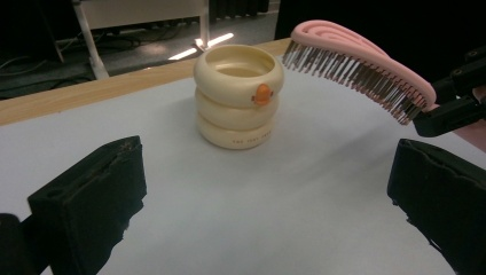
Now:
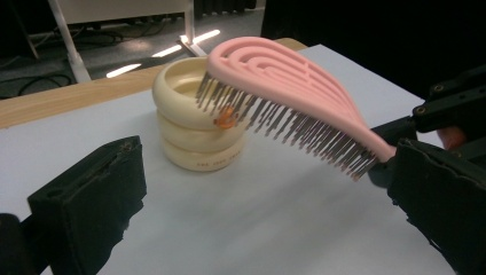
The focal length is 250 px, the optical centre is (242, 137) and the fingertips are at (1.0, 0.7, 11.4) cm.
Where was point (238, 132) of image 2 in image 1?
[270, 112]
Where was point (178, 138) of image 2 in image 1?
[216, 116]
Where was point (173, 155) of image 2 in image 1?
[210, 133]
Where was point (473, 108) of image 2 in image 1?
out of view
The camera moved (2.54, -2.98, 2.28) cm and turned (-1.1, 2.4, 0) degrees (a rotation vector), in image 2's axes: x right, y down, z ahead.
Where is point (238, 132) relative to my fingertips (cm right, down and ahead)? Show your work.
In image 1: (270, 112)
Lens distortion: small
With the camera's turn undone = (270, 112) rotated by (1.1, -2.4, 0) degrees = (259, 107)
Parallax in y = 107 − 132 = -25 px
Pixels from centre = 107 − 137 = -30 px
Depth = (focal length × move down − pixels from centre × move ahead) / parallax = (250 × (-2.98) − (-30) × 2.28) / (-25) = (-745 − (-68.4)) / (-25) = -676.6 / (-25) = 27.1 cm
Right of the camera = (x − centre x) × depth / focal length = (238 − 242) × 27.1 / 250 = -0.4 cm
Down from the camera = (y − centre y) × depth / focal length = (132 − 137) × 27.1 / 250 = -0.5 cm
Offset = (right, down, depth) − fingertips = (-0.4, -0.5, 27.1) − (1.0, 0.7, 11.4) = (-1.4, -1.2, 15.7) cm
If I closed now, would that point be between the fingertips? no
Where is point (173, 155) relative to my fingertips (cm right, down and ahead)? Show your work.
In image 1: (210, 133)
Lens distortion: small
With the camera's turn undone = (210, 133) rotated by (1.1, -2.4, 0) degrees = (199, 128)
Parallax in y = 128 − 155 = -27 px
Pixels from centre = 128 − 137 = -9 px
Depth = (focal length × move down − pixels from centre × move ahead) / parallax = (250 × (-2.98) − (-9) × 2.28) / (-27) = (-745 − (-20.52)) / (-27) = -724.48 / (-27) = 26.8 cm
Right of the camera = (x − centre x) × depth / focal length = (173 − 242) × 26.8 / 250 = -7.4 cm
Down from the camera = (y − centre y) × depth / focal length = (155 − 137) × 26.8 / 250 = 1.9 cm
Offset = (right, down, depth) − fingertips = (-7.4, 1.9, 26.8) − (1.0, 0.7, 11.4) = (-8.4, 1.2, 15.4) cm
If I closed now, would that point be between the fingertips? no
